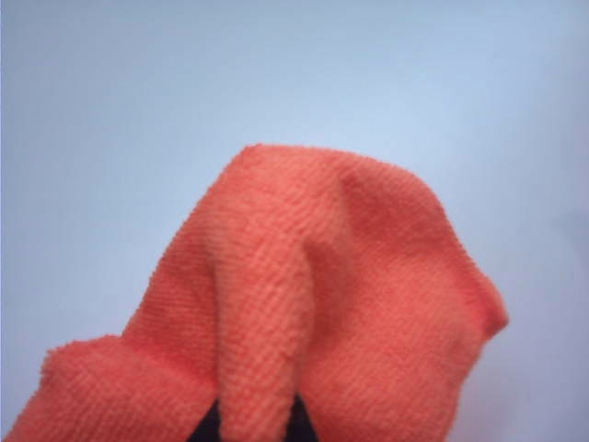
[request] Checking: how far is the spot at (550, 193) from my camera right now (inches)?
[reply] 9.9 inches
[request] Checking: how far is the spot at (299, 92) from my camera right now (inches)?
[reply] 11.9 inches
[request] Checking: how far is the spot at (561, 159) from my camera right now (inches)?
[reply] 10.5 inches
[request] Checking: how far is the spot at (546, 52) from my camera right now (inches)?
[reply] 13.0 inches
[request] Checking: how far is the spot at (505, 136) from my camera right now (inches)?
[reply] 11.0 inches
